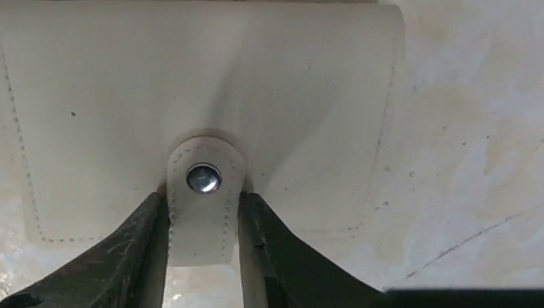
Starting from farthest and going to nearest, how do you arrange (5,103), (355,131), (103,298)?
(355,131)
(5,103)
(103,298)

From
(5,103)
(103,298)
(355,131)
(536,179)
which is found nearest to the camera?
(103,298)

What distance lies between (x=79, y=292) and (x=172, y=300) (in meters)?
0.112

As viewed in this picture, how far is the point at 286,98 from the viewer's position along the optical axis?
0.147 metres

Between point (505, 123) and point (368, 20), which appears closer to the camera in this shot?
point (368, 20)

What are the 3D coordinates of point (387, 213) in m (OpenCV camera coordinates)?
(0.039, 0.020, 0.182)

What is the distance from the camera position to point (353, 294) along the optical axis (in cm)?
7.7

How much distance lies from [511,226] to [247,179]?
4.05 inches

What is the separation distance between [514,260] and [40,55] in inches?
7.20

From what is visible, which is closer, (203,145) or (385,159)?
(203,145)

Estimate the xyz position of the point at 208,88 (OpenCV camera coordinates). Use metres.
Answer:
(-0.018, -0.018, 0.140)

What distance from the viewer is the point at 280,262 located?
0.092m

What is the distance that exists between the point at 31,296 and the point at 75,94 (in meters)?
0.074

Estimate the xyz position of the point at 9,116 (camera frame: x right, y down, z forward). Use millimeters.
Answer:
(-74, -10, 135)

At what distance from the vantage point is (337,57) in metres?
0.143

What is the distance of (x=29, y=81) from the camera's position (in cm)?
13.0

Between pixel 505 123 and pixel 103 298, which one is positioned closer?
pixel 103 298

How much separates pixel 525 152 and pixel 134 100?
131 millimetres

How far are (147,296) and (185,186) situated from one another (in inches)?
2.06

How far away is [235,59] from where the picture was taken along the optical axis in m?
0.137

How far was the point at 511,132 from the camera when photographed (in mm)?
175

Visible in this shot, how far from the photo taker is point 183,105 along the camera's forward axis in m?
0.141

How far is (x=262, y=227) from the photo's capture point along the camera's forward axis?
11.2 centimetres
